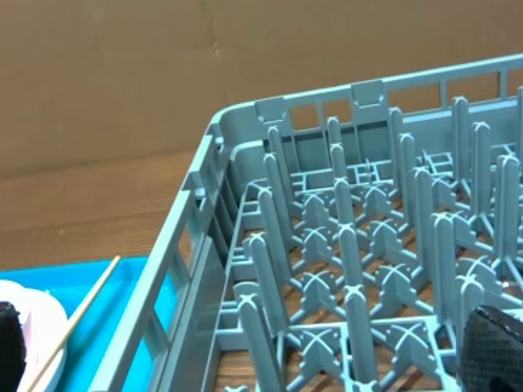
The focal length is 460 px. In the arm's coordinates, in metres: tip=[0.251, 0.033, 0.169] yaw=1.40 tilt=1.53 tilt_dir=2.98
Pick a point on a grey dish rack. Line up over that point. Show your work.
Grey dish rack: pixel (325, 208)
Spot straight below the gripper: below the image
Offset right in the image ≈ 0.038 m
Offset up in the image ≈ 0.272 m
Image right, in the arm's axes = (cos(yaw), sin(yaw)) = (cos(1.40), sin(1.40)) = (0.170, 0.985)
Image up, in the arm's axes = (-sin(yaw), cos(yaw)) = (-0.985, 0.170)
Move = offset right · image right + offset up · image up = 0.038 · (0.170, 0.985) + 0.272 · (-0.985, 0.170) = (-0.261, 0.084) m
Target = tip + move = (0.251, 0.033) + (-0.261, 0.084) = (-0.010, 0.117) m
Length of the move = √((-0.261)² + 0.084²) = 0.274 m
Already lined up (within 0.02 m)? 0.274 ≥ 0.02, so no
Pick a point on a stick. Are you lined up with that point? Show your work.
Stick: pixel (104, 277)
Spot straight below the gripper: below the image
Offset right in the image ≈ -0.156 m
Offset up in the image ≈ 0.234 m
Image right, in the arm's axes = (cos(yaw), sin(yaw)) = (cos(1.40), sin(1.40)) = (0.170, 0.985)
Image up, in the arm's axes = (-sin(yaw), cos(yaw)) = (-0.985, 0.170)
Move = offset right · image right + offset up · image up = -0.156 · (0.170, 0.985) + 0.234 · (-0.985, 0.170) = (-0.257, -0.114) m
Target = tip + move = (0.251, 0.033) + (-0.257, -0.114) = (-0.006, -0.081) m
Length of the move = √((-0.257)² + (-0.114)²) = 0.281 m
Lined up (within 0.02 m)? 0.281 ≥ 0.02, so no
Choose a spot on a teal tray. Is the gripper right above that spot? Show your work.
Teal tray: pixel (69, 280)
Spot straight below the gripper: below the image
Offset right in the image ≈ -0.207 m
Offset up in the image ≈ 0.264 m
Image right, in the arm's axes = (cos(yaw), sin(yaw)) = (cos(1.40), sin(1.40)) = (0.170, 0.985)
Image up, in the arm's axes = (-sin(yaw), cos(yaw)) = (-0.985, 0.170)
Move = offset right · image right + offset up · image up = -0.207 · (0.170, 0.985) + 0.264 · (-0.985, 0.170) = (-0.295, -0.159) m
Target = tip + move = (0.251, 0.033) + (-0.295, -0.159) = (-0.044, -0.126) m
Length of the move = √((-0.295)² + (-0.159)²) = 0.335 m
Lined up (within 0.02 m)? 0.335 ≥ 0.02, so no
